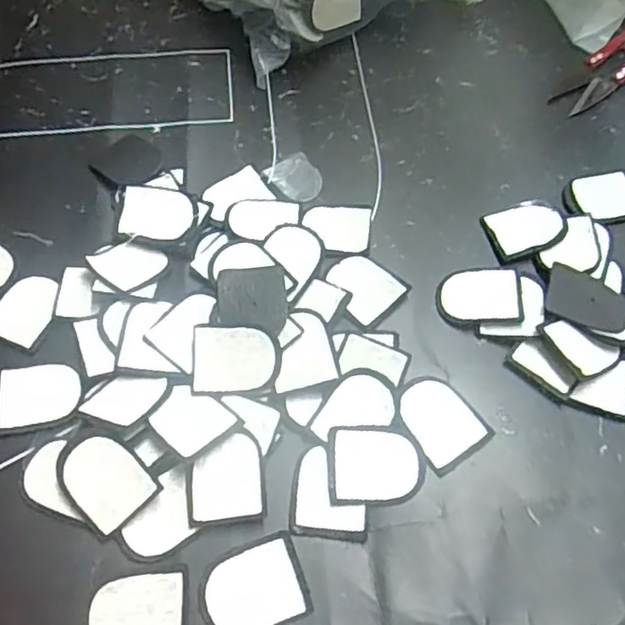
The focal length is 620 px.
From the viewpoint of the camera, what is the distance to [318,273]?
0.26 m

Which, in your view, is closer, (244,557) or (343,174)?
(244,557)

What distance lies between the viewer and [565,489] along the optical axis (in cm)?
22.4

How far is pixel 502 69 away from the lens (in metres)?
0.32

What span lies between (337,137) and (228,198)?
0.07 meters

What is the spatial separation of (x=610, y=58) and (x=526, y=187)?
99mm

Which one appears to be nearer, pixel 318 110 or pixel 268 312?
pixel 268 312

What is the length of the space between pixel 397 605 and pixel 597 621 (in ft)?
0.21

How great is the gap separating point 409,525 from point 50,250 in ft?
0.61

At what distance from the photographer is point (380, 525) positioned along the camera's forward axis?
0.716ft

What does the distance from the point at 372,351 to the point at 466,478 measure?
57mm

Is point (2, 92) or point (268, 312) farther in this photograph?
point (2, 92)

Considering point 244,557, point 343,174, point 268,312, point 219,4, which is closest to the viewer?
point 244,557

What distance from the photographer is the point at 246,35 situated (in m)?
0.31

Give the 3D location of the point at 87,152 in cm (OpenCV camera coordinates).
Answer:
(-10.9, -7.7, 29.6)

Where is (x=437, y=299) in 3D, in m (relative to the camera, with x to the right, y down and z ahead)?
(0.052, -0.006, 0.260)

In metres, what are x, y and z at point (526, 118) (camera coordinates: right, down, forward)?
(0.106, -0.096, 0.307)

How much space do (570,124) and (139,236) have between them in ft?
0.71

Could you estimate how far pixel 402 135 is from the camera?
30.4cm

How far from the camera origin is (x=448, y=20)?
338 mm

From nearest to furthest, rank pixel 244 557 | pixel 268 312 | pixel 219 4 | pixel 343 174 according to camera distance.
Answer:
pixel 244 557
pixel 268 312
pixel 343 174
pixel 219 4

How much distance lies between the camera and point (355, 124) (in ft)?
1.00

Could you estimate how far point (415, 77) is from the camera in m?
0.32
